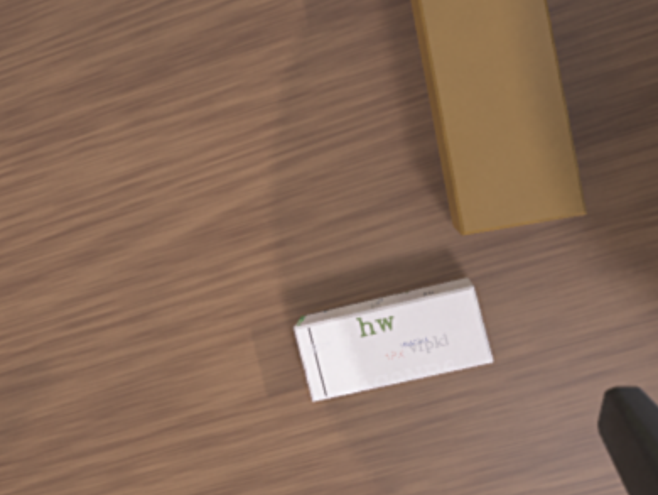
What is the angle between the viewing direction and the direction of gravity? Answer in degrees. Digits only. 8
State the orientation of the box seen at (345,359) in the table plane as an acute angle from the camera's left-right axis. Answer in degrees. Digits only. 14
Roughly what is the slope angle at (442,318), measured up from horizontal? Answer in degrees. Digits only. 0
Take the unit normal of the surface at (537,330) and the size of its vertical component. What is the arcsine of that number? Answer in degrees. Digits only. 90
